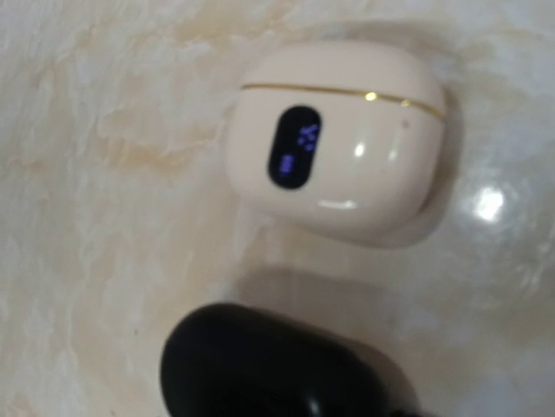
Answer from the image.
Prompt: Depth reading at pixel x=351, y=224? Round it. Tell me briefly.
Response: It's 9 centimetres away.

Prompt: Which has the lower depth value, pixel x=290, y=28 or pixel x=245, y=94? Tell me briefly.
Response: pixel x=245, y=94

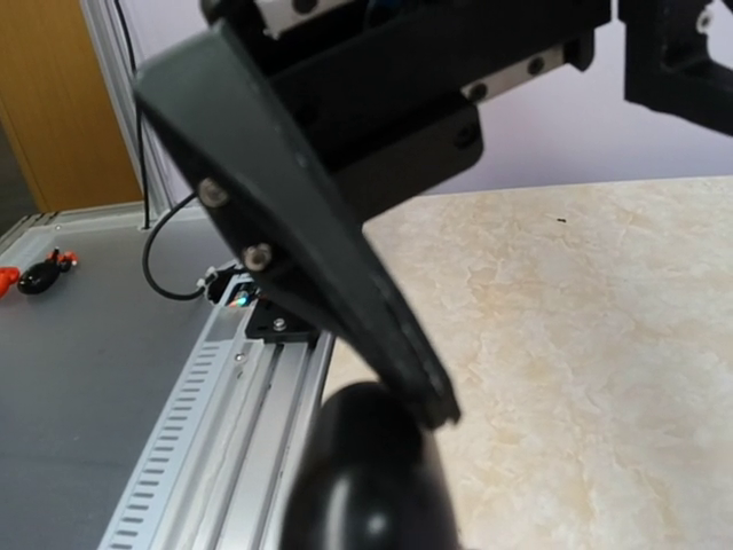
Prompt: Depth reading at pixel x=39, y=25? Round it. Tell me briefly.
Response: It's 121 centimetres away.

Prompt: Which has the lower depth value, pixel x=22, y=252 or pixel x=249, y=169? Tell me briefly.
Response: pixel x=249, y=169

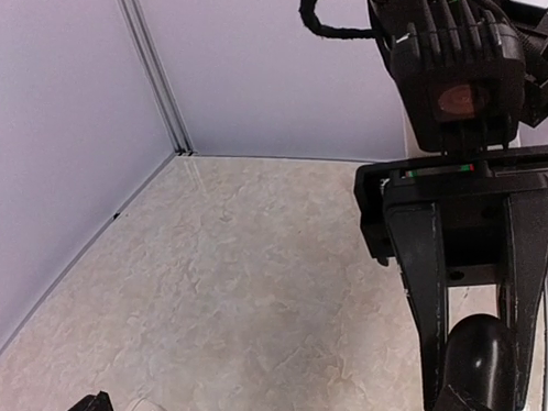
Prompt: Depth reading at pixel x=275, y=34? Round it. Tell me briefly.
Response: It's 65 centimetres away.

Prompt: Which has the lower depth value, pixel x=72, y=169 or pixel x=8, y=144? Tell me briefly.
Response: pixel x=8, y=144

